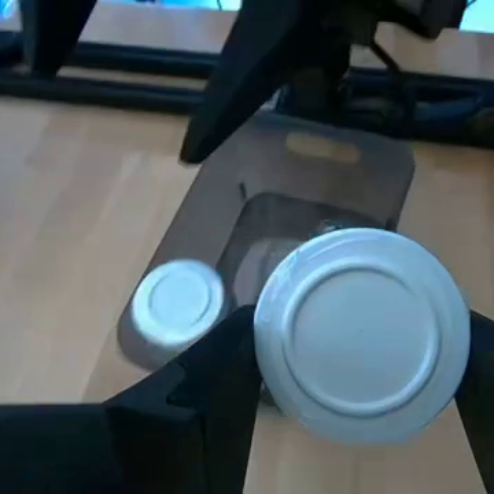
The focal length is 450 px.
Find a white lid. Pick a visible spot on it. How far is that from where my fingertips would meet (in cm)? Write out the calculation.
Where the fingertips would meet: pixel (343, 329), depth ~ 11.0 cm
White lid: pixel (361, 336), depth ~ 8.8 cm
Forward = object depth - fingertip depth = 8.8 - 11.0 = -2.2 cm
Right of the fingertips ~ 0.2 cm
Down from the fingertips ~ -0.2 cm
Straight-line distance = sqrt(forward**2 + right**2 + down**2) = sqrt((-2.2)**2 + 0.2**2 + (-0.2)**2) = 2.2 cm
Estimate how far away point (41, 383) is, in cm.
30.7
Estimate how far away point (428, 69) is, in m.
0.468
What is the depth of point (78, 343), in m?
0.321
